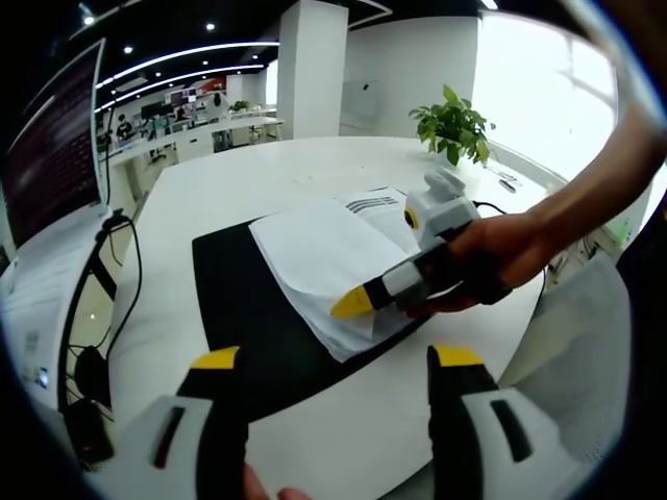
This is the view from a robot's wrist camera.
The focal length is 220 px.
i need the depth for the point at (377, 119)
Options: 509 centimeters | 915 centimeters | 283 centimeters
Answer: 283 centimeters
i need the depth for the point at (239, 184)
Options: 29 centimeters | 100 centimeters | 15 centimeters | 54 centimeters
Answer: 54 centimeters
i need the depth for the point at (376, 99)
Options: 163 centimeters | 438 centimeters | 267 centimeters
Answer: 267 centimeters
